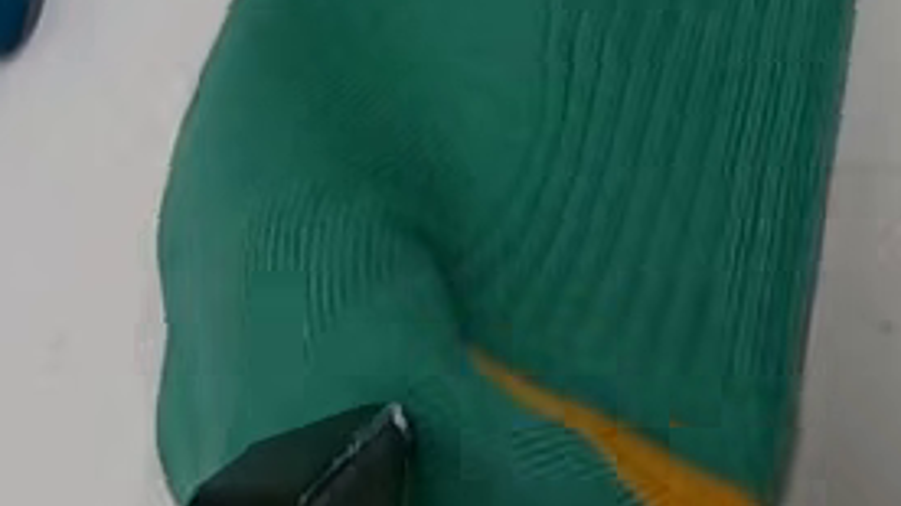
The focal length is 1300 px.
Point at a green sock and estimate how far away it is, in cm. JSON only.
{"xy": [497, 184], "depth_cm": 11.3}
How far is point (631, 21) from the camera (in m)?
0.12
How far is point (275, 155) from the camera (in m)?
0.12
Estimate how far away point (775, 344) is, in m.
0.11
